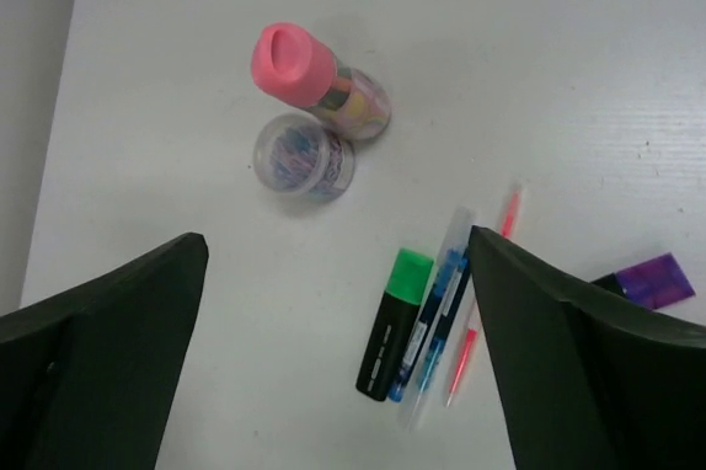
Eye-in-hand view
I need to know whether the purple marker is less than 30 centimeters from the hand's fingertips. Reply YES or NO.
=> YES.
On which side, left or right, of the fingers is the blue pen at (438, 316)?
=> right
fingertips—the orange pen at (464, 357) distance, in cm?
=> 20.6
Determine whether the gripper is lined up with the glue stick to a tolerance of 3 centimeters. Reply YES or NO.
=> NO.
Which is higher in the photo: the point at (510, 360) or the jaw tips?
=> The jaw tips.
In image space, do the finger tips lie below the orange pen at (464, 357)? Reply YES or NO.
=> NO.
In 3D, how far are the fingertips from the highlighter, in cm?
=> 19.9
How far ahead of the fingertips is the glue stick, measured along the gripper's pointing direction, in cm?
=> 14.1
